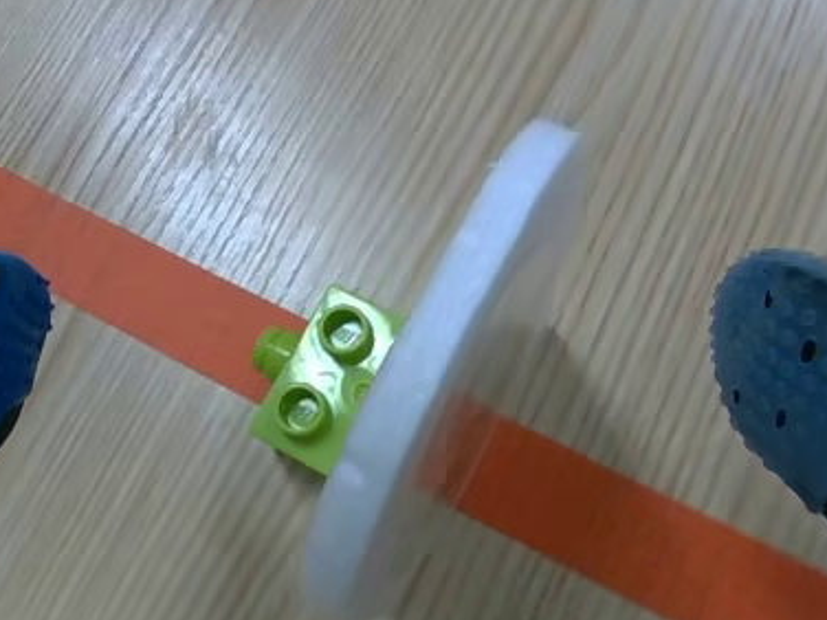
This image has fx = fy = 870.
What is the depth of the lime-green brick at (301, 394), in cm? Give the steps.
Actual size ≈ 3.3 cm
Edge pixels: (275, 451), (348, 293)
Apparent size = sqrt((348 - 275)^2 + (451 - 293)^2) = 174 px
Distance from the camera = focal length * actual size / apparent size = 870 * 3.3 / 174 = 16.5 cm
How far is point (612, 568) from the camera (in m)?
0.158
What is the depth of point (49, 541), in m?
0.178
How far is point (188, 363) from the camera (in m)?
0.185
